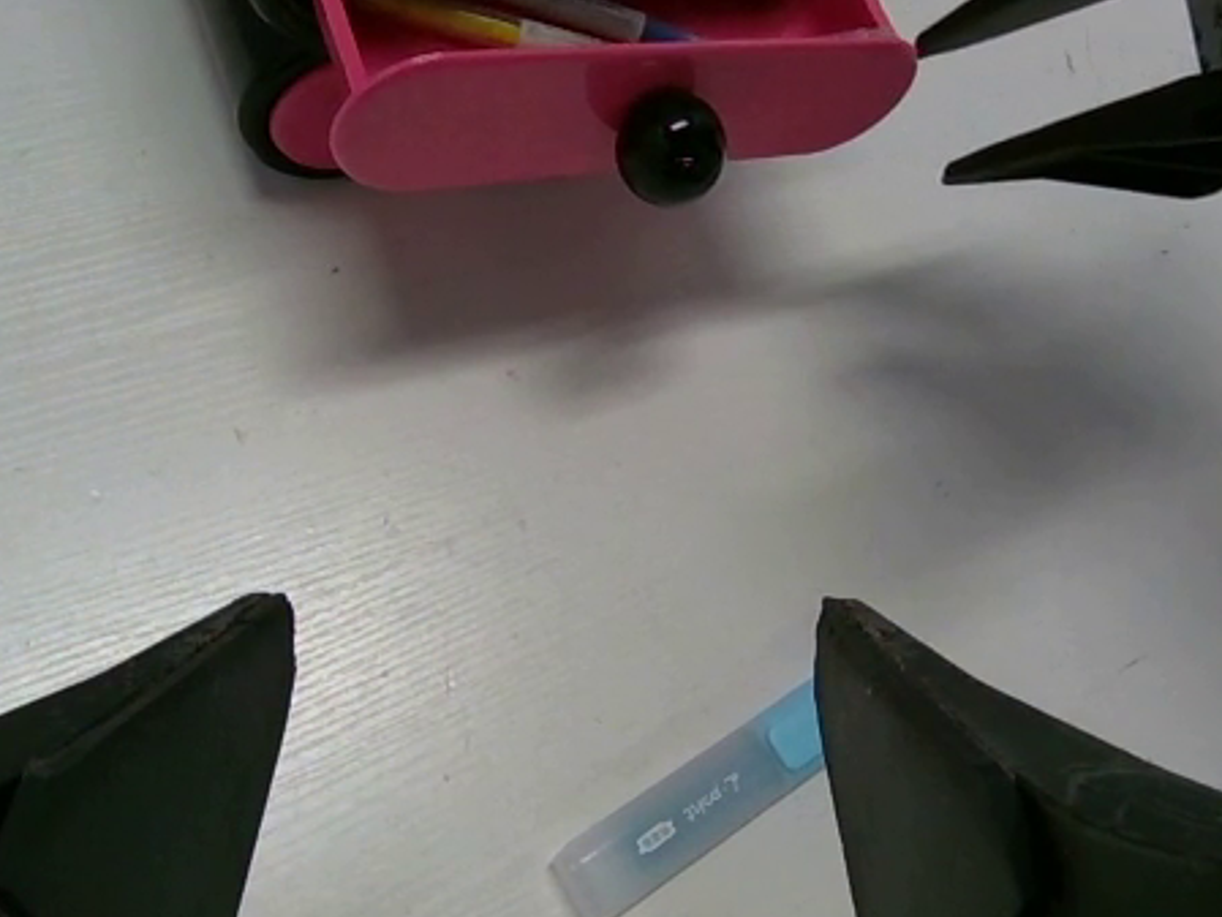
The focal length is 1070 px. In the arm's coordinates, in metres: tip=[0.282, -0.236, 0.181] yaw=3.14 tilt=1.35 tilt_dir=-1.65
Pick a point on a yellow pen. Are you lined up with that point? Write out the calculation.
Yellow pen: at (439, 14)
Where the gripper would land if it went straight down: (369, 815)
Gap right in the picture: about -0.013 m (measured in the arm's xy plane; from this camera angle, the point appears right of the landing spot)
Gap up in the picture: about 0.207 m
Picture right, in the arm's axes = (cos(yaw), sin(yaw)) = (cos(3.14), sin(3.14)) = (-1.000, 0.002)
Picture up, in the arm's axes = (-sin(yaw), cos(yaw)) = (-0.002, -1.000)
Move = gap right * picture right + gap up * picture up = -0.013 * (-1.000, 0.002) + 0.207 * (-0.002, -1.000) = (0.013, -0.207) m
Target = tip + move = (0.282, -0.236) + (0.013, -0.207) = (0.295, -0.443) m
Distance to move = sqrt(0.013^2 + (-0.207)^2) = 0.207 m
Lined up (within 0.02 m)? 0.207 >= 0.02, so no
